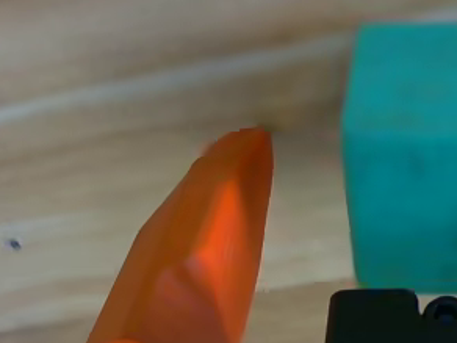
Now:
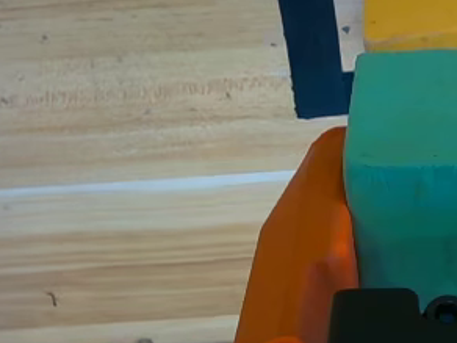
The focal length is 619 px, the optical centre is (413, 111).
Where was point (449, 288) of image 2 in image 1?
moved
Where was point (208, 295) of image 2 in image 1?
out of view
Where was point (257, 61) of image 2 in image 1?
out of view
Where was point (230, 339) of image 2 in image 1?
out of view
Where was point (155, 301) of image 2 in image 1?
out of view
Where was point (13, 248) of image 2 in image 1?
out of view
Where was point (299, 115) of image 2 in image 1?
out of view
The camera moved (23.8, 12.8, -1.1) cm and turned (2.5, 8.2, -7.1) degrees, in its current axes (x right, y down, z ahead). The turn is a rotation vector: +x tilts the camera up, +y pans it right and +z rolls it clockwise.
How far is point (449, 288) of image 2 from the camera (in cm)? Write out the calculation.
Match in image 1: it moved, so can't triangulate
Depth by eye ≈ 11.8 cm
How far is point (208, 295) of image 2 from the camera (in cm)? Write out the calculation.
Match in image 1: out of view, so can't triangulate
Depth by eye ≈ 30.6 cm
